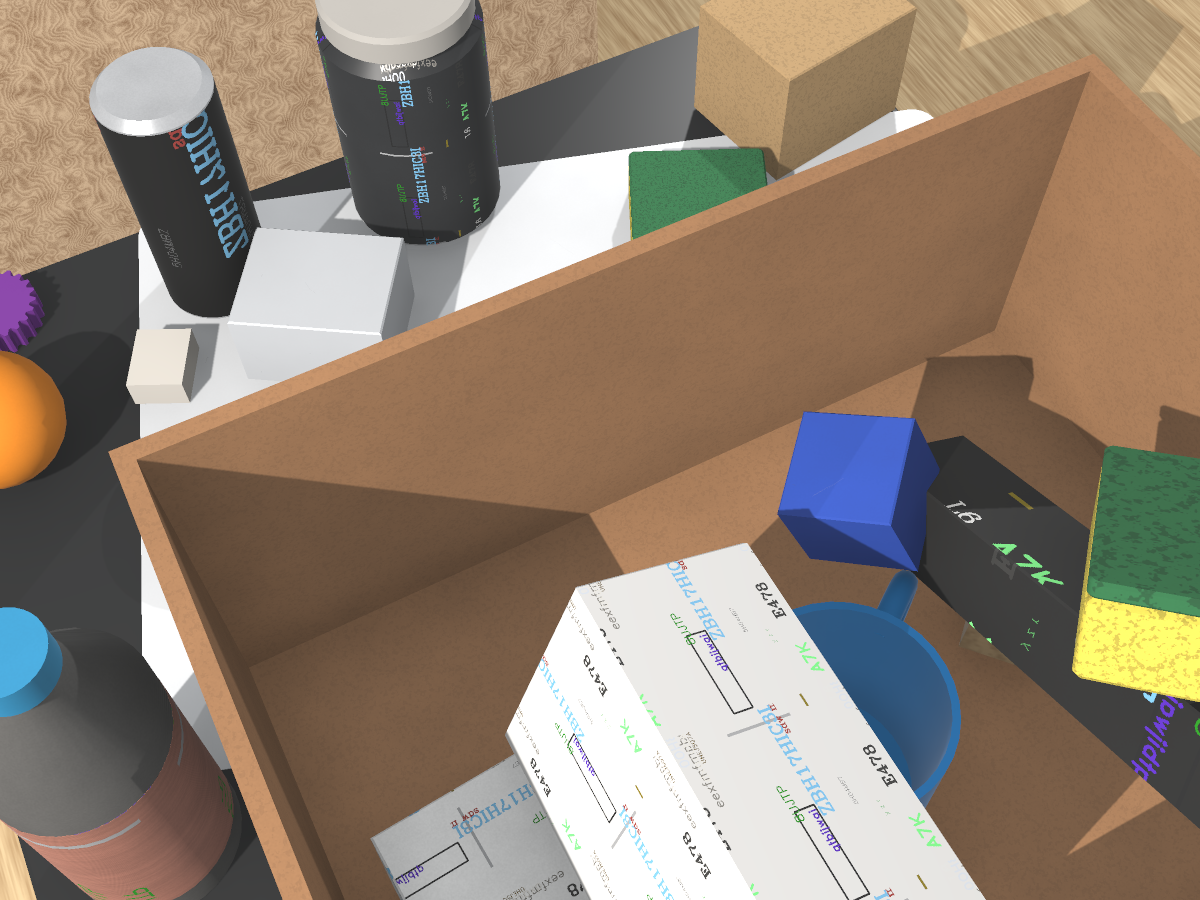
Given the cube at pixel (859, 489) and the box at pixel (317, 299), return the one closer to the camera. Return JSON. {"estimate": "cube"}
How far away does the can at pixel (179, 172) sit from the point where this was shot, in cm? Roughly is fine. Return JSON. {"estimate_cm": 62}
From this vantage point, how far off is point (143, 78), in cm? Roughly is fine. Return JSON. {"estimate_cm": 61}
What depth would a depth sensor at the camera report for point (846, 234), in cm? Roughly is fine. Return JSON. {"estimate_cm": 56}
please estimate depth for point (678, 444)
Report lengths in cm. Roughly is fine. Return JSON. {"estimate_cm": 63}
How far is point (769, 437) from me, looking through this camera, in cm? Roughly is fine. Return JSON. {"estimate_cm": 66}
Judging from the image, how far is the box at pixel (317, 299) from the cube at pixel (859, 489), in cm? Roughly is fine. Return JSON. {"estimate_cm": 28}
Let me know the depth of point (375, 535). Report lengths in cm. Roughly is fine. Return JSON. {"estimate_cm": 57}
